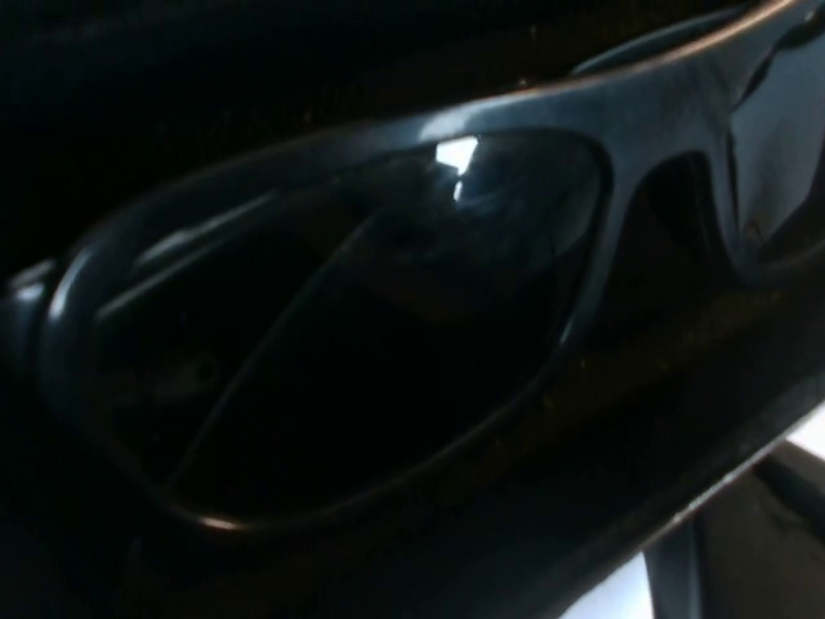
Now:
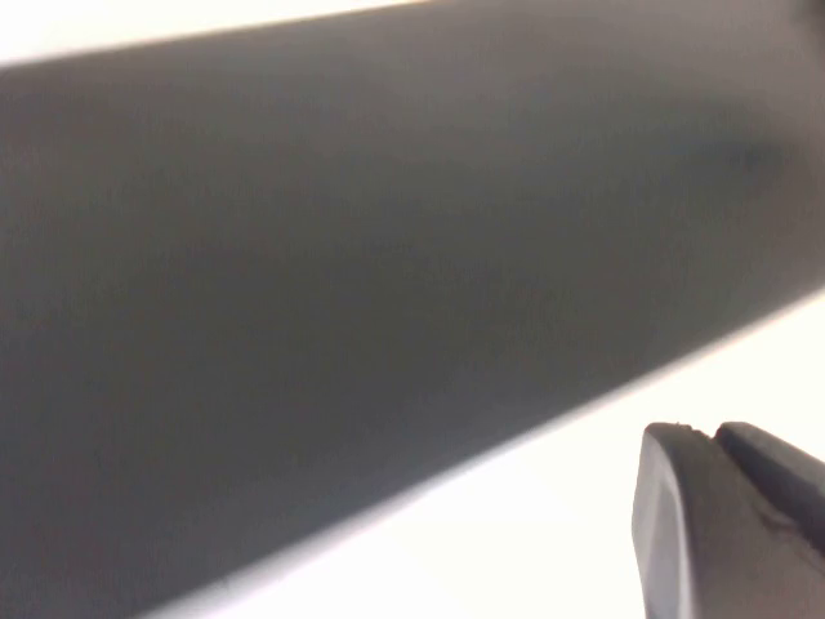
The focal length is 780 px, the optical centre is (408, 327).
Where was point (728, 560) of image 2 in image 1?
on the gripper
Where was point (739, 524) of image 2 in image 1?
on the gripper
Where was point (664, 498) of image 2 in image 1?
on the gripper
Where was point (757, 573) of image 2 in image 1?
on the gripper
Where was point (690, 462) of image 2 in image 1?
on the gripper
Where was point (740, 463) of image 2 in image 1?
on the gripper
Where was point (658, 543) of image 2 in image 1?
on the gripper
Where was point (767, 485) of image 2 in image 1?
on the gripper
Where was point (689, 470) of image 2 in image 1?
on the gripper
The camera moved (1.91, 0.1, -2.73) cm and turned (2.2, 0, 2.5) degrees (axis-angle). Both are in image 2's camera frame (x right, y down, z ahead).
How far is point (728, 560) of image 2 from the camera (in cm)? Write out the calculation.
Same point in image 1: it moves with the camera, so can't triangulate
Estimated depth ≈ 7.7 cm
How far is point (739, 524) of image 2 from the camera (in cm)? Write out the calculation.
Same point in image 1: it moves with the camera, so can't triangulate
Estimated depth ≈ 8.4 cm
